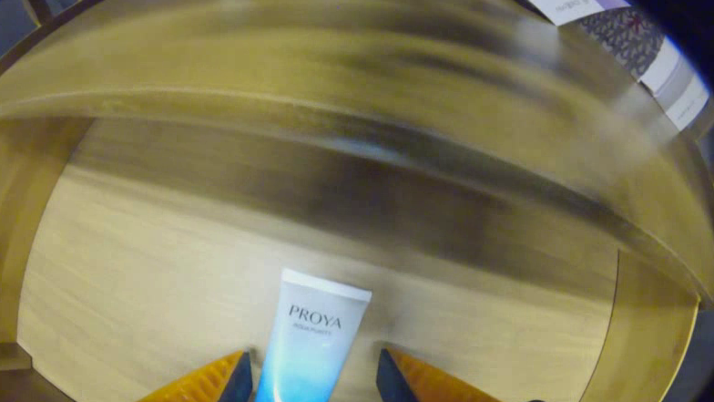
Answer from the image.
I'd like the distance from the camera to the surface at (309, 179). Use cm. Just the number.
18.8
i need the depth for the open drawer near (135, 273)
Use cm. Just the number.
14.3
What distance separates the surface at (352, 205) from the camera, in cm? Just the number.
18.4
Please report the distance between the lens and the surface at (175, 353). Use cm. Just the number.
12.7
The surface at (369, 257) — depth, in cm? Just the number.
17.1
